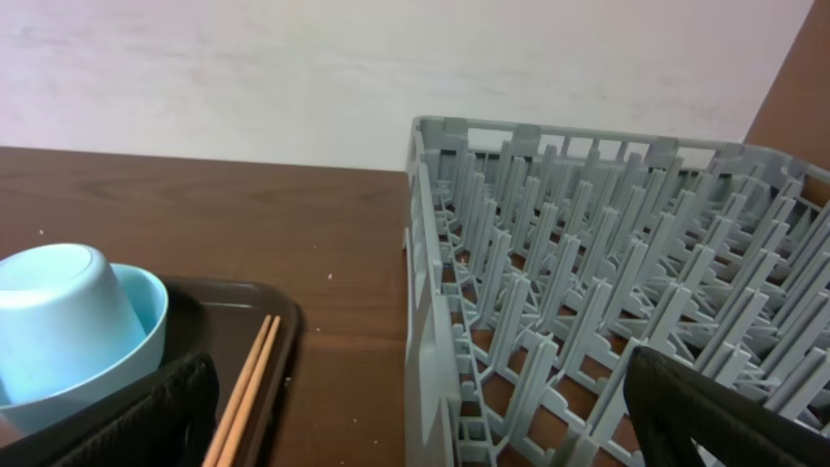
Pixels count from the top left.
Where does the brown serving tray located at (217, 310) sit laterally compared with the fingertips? 15.8 cm to the left
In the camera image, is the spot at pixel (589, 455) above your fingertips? no
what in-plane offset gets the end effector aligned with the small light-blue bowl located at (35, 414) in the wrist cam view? 18.6 cm to the left, then 9.7 cm down
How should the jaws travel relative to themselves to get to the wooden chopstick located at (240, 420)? 10.2 cm to the left, then 13.5 cm down, then 10.8 cm forward
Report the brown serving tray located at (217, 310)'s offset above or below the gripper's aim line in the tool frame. 12.8 cm down
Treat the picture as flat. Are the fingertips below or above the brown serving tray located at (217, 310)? below
